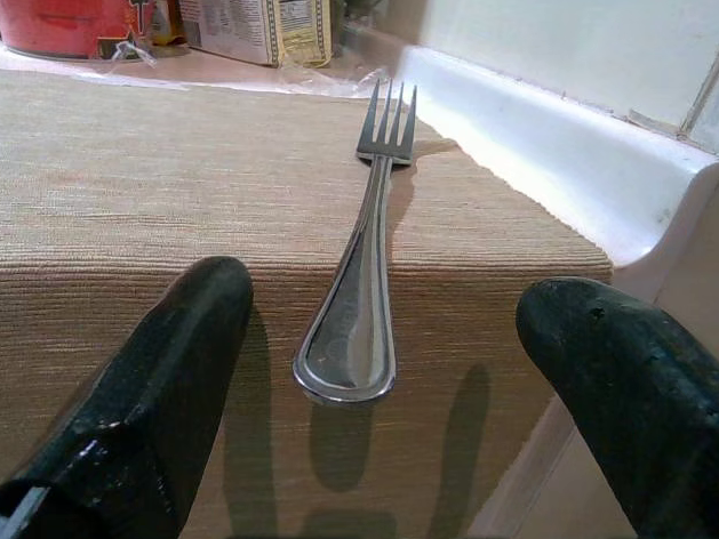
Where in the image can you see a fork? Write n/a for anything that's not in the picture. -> x=365, y=292
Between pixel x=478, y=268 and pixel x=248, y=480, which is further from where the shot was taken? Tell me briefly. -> Comparing pixel x=248, y=480 with pixel x=478, y=268, the object at greater depth is pixel x=248, y=480.
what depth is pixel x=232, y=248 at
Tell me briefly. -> Pixel x=232, y=248 appears at a camera distance of 4.9 inches.
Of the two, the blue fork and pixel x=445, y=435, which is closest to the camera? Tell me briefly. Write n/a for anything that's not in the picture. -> n/a
